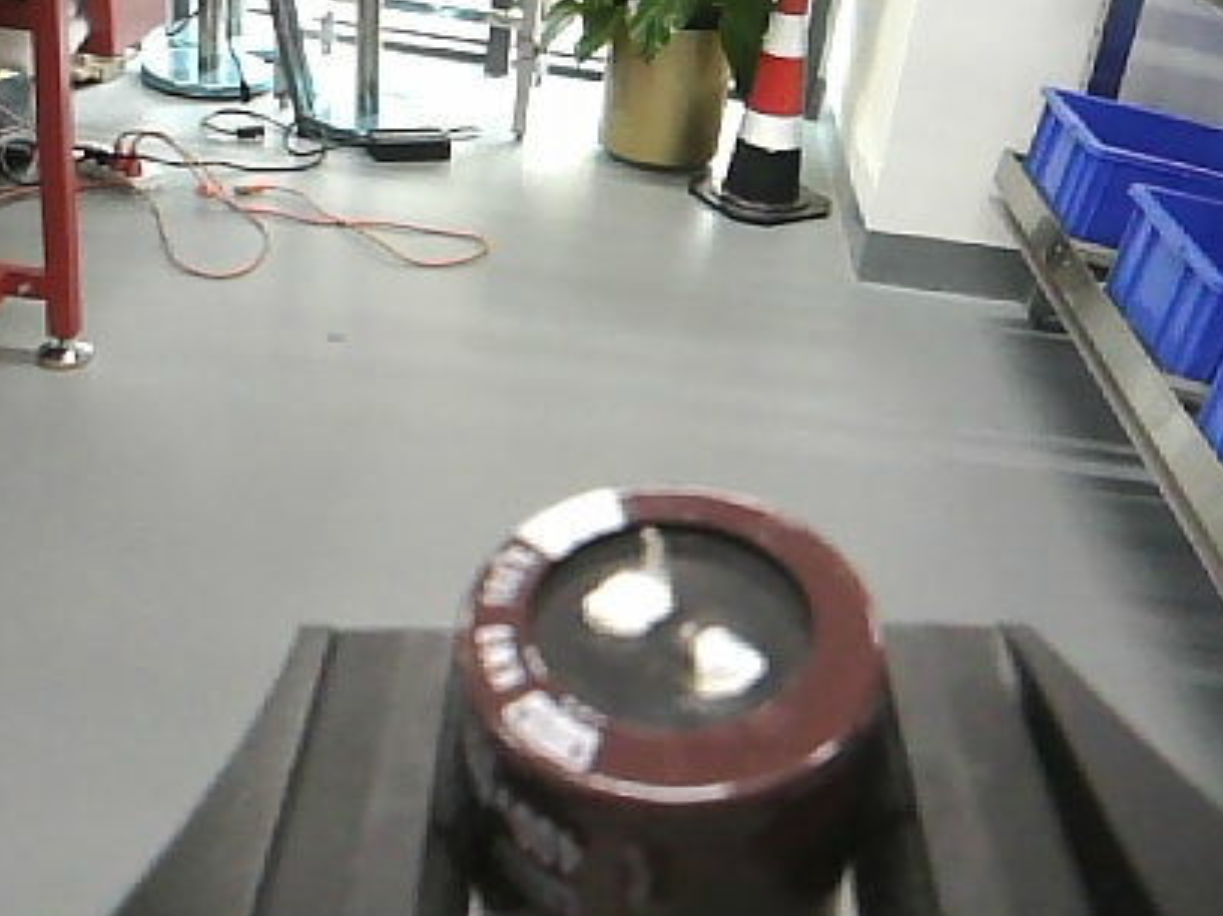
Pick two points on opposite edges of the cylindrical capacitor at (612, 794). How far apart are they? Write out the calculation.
Actual size ≈ 2.5 cm
Edge pixels: (476, 794), (860, 794)
Size in pixels = 860 − 476 = 384 px
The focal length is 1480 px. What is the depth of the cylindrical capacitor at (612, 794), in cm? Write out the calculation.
Distance from the camera = focal length × actual size ÷ size in pixels = 1480 × 2.5 ÷ 384 = 9.6 cm
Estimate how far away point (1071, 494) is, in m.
2.219
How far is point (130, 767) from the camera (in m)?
1.524
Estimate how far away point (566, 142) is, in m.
3.228
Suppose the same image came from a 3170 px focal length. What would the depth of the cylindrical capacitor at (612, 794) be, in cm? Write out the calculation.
Distance from the camera = focal length × actual size ÷ size in pixels = 3170 × 2.5 ÷ 384 = 20.6 cm
